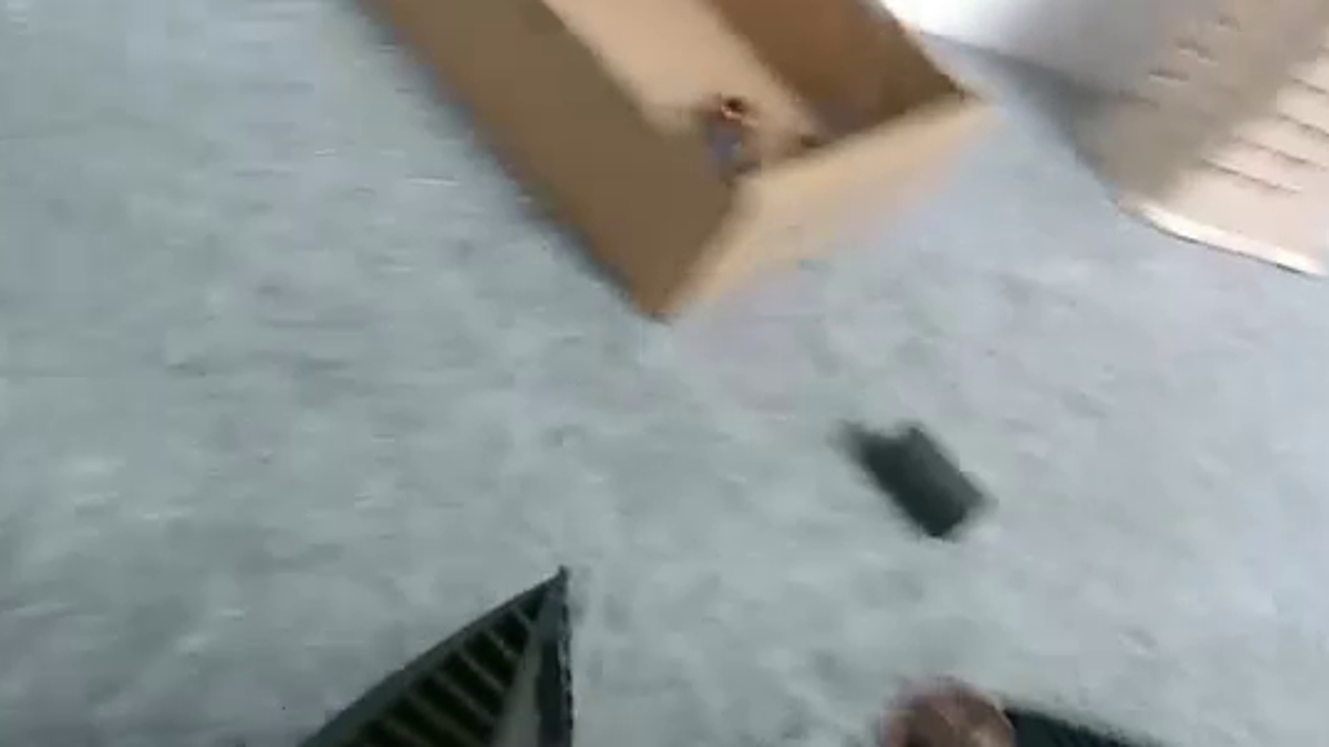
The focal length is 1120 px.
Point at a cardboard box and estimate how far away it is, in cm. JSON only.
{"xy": [544, 88], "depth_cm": 31.9}
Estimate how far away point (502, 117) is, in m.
0.335
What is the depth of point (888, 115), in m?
0.420
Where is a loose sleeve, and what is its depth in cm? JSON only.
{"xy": [918, 477], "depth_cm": 31.5}
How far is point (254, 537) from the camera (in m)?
0.228
